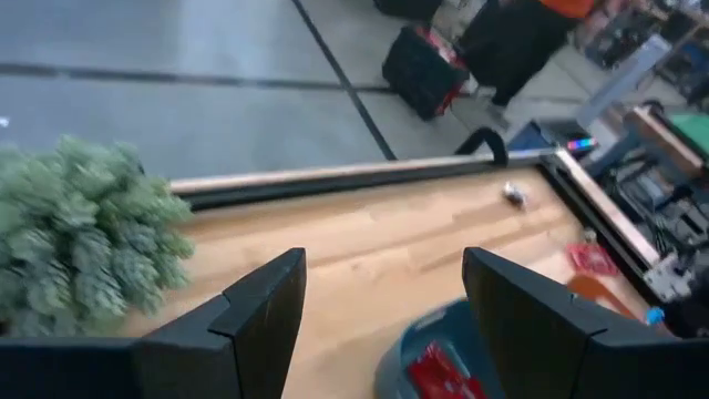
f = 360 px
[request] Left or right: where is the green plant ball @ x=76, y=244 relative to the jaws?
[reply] Left, I think.
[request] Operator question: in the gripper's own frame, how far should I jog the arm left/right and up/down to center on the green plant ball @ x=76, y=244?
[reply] Shift 18.3 centimetres to the left and 4.4 centimetres down.
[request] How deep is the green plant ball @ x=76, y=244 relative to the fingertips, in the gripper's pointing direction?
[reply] Roughly 10.0 centimetres.
